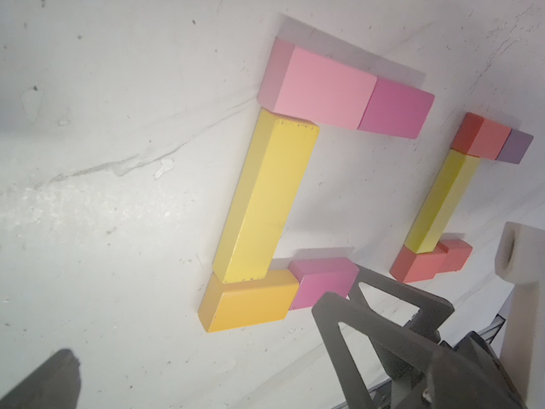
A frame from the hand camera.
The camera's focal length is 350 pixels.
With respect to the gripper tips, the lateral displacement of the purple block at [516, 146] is 24.2 centimetres to the right.
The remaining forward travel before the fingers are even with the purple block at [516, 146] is 24.0 centimetres.
